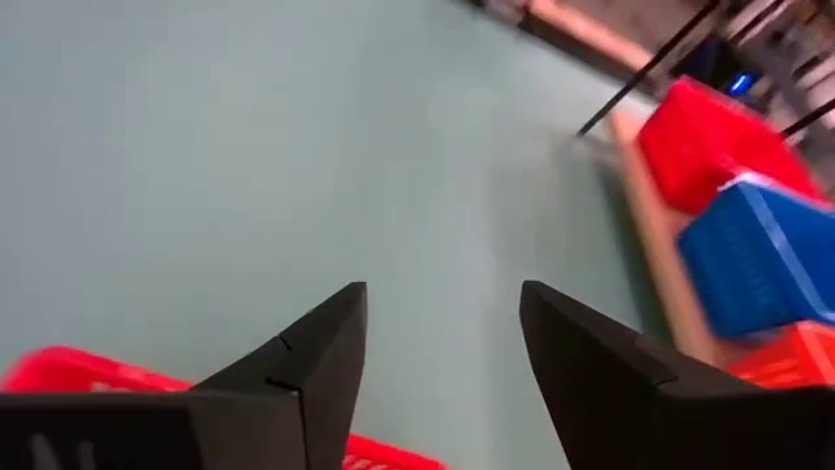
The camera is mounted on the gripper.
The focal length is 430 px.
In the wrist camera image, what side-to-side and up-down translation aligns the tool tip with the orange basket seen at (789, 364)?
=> 8.2 in right, 4.1 in down
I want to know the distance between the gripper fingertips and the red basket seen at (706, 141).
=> 13.0 in
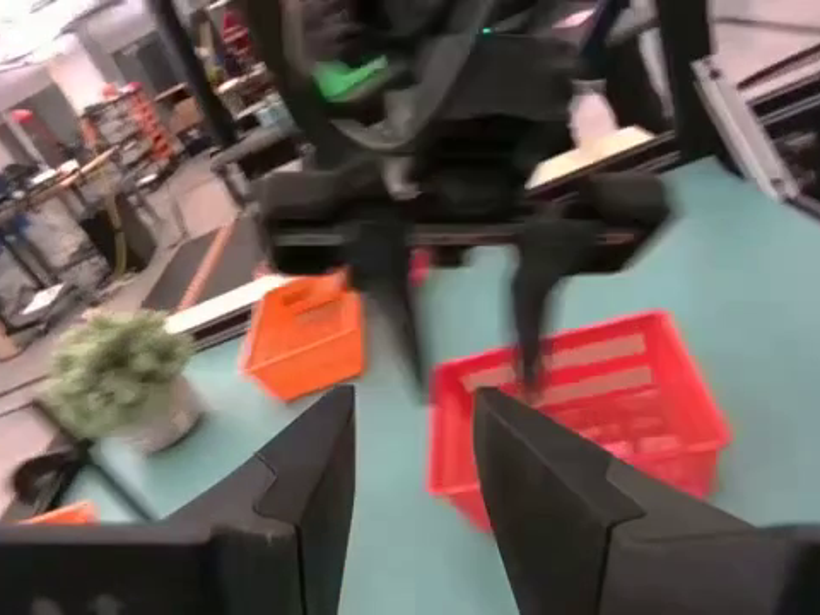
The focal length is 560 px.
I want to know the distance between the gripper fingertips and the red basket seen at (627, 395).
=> 12.1 in
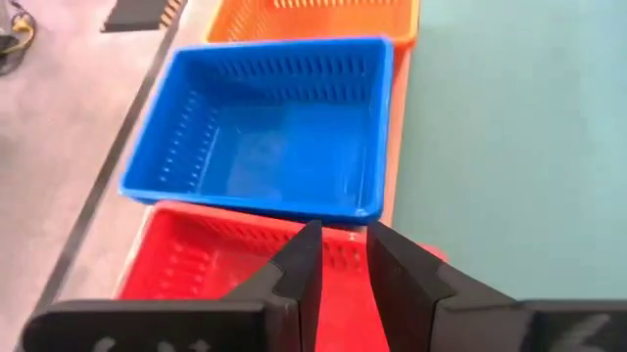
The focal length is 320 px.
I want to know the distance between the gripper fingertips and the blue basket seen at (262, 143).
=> 7.7 in
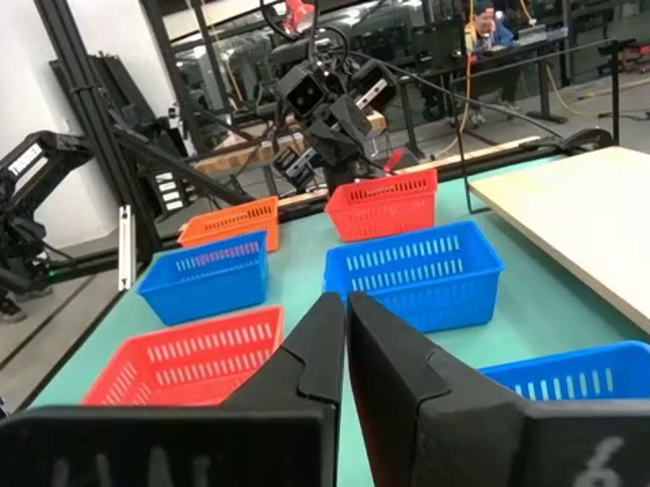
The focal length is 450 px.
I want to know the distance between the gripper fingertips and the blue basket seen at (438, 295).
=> 10.8 in
